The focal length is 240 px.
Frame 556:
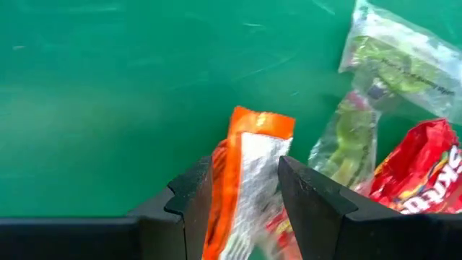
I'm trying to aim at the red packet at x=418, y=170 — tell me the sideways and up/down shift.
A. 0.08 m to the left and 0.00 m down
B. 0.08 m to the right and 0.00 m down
B
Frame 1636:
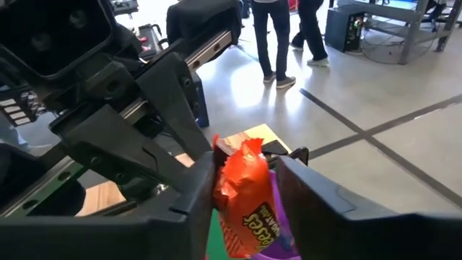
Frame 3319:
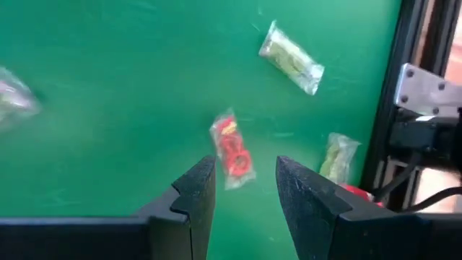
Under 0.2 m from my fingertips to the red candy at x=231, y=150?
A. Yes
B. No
A
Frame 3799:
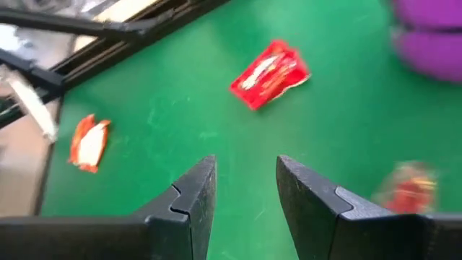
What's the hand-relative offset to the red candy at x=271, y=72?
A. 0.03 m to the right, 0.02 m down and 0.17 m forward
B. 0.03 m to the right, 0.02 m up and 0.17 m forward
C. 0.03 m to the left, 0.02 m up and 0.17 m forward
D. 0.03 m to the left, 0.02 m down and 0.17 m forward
B
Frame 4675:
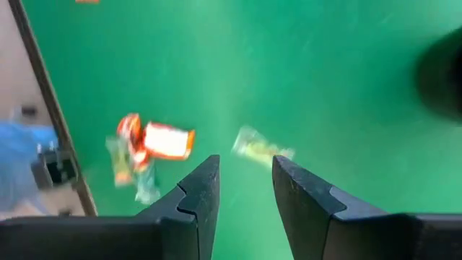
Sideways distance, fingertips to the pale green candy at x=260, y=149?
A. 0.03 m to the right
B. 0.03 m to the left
A
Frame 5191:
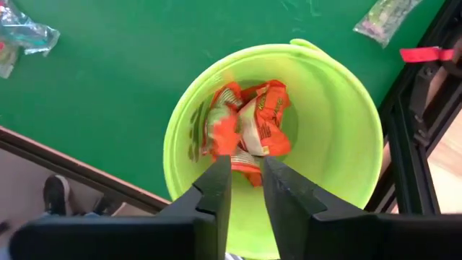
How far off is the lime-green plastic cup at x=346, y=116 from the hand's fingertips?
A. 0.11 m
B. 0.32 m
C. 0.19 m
A
